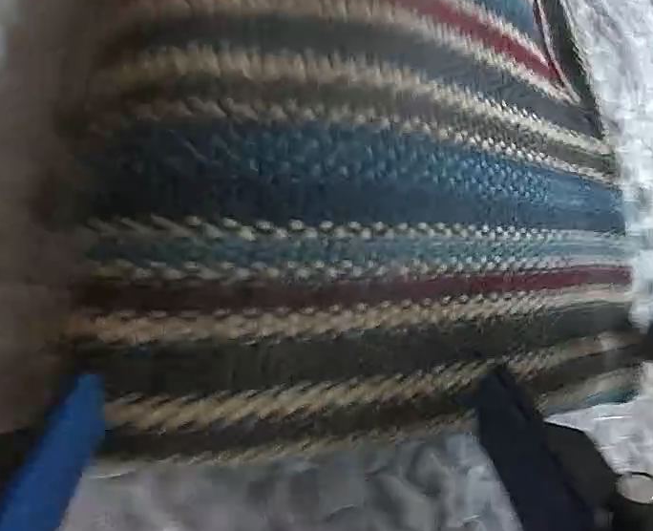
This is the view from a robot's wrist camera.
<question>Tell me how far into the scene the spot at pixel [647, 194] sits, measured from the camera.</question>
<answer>Looks like 37.1 cm.</answer>
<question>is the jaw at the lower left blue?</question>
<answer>yes, the jaw at the lower left is blue.</answer>
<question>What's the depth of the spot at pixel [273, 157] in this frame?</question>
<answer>Its depth is about 13.9 cm.</answer>
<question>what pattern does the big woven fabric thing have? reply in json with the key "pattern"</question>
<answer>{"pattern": "stripes"}</answer>
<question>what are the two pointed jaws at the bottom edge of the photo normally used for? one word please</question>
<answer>gripping</answer>
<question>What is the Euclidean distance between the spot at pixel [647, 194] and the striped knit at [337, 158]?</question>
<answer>About 31.8 cm apart.</answer>
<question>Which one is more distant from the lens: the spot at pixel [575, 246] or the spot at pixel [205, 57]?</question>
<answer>The spot at pixel [575, 246] is further away.</answer>
